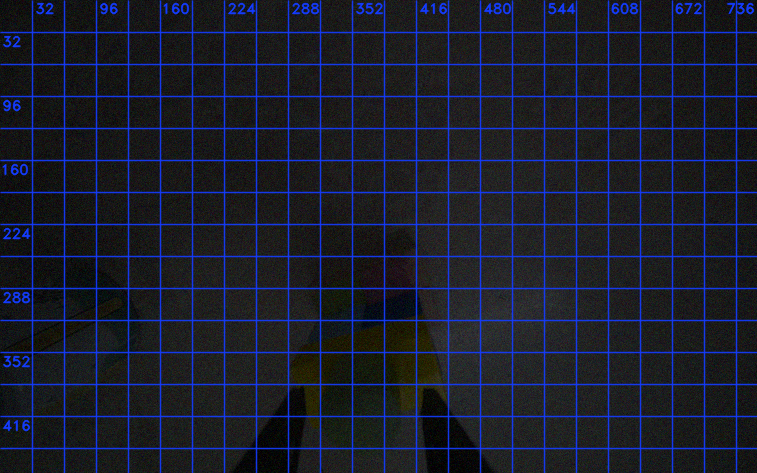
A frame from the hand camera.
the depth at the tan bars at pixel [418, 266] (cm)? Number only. 16.1
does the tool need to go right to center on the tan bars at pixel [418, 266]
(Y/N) Y
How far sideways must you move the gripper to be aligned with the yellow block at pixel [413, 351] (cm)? right by 2.1
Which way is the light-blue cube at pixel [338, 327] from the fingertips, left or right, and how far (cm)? left by 1.1
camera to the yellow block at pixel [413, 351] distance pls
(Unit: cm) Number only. 10.5
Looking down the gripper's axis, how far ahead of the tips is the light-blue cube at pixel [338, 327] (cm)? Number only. 3.8
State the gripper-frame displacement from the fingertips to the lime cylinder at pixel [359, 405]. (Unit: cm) left by 0.0, down by 0.7 and back by 0.3
